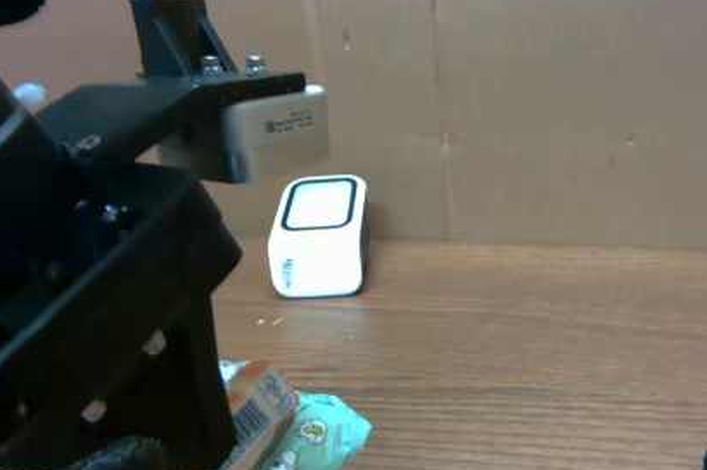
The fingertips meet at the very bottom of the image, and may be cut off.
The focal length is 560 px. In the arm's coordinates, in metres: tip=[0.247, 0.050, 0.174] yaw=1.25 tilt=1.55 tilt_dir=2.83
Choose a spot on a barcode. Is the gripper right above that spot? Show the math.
Barcode: at (253, 422)
Going straight down, the gripper lands: below the image
Error right in the image ≈ -0.068 m
Error up in the image ≈ 0.081 m
Image right, in the arm's axes = (cos(yaw), sin(yaw)) = (cos(1.25), sin(1.25)) = (0.315, 0.949)
Image up, in the arm's axes = (-sin(yaw), cos(yaw)) = (-0.949, 0.315)
Move = error right × image right + error up × image up = -0.068 × (0.315, 0.949) + 0.081 × (-0.949, 0.315) = (-0.098, -0.039) m
Target = tip + move = (0.247, 0.050) + (-0.098, -0.039) = (0.149, 0.011) m
Distance to move = √((-0.098)² + (-0.039)²) = 0.105 m
Lined up (within 0.02 m)? 0.105 ≥ 0.02, so no
